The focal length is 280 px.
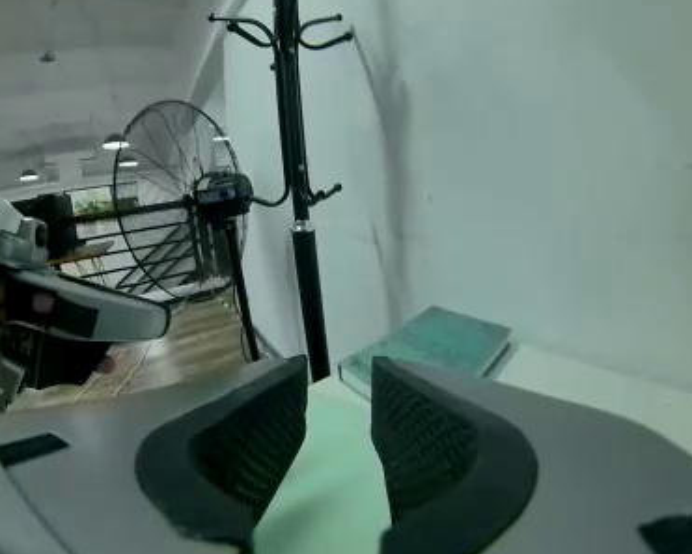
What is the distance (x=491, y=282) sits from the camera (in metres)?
0.490

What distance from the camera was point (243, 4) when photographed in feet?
3.423

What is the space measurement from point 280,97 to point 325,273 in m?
0.593

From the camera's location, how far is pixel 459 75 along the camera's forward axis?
410 mm

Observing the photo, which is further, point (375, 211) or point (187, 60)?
point (187, 60)

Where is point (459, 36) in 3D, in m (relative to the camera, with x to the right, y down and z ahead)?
(0.214, -0.428, 0.378)

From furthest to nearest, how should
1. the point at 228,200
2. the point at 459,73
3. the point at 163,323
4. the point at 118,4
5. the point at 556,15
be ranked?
1. the point at 118,4
2. the point at 228,200
3. the point at 459,73
4. the point at 556,15
5. the point at 163,323

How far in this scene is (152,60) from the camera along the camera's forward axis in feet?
9.529

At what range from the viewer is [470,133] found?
1.431 ft

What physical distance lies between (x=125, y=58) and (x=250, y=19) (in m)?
4.474

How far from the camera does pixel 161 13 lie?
2.107 meters

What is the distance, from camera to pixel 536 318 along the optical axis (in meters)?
0.436

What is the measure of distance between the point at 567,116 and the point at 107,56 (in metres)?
5.091

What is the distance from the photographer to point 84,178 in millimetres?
4070

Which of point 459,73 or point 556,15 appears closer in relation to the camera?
point 556,15

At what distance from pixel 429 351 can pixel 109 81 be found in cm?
558.2

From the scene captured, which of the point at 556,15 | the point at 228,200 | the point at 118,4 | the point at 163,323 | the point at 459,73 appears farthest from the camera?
the point at 118,4

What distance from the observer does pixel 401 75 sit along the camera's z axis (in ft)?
1.652

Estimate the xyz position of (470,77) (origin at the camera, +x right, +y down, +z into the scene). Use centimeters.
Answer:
(22.7, -34.5, 39.6)

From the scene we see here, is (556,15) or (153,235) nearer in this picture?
(556,15)

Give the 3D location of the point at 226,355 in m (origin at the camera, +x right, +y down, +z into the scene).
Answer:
(-0.849, 0.583, 1.953)

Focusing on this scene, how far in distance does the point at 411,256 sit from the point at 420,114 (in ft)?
1.022

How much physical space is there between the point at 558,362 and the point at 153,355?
96.21 inches
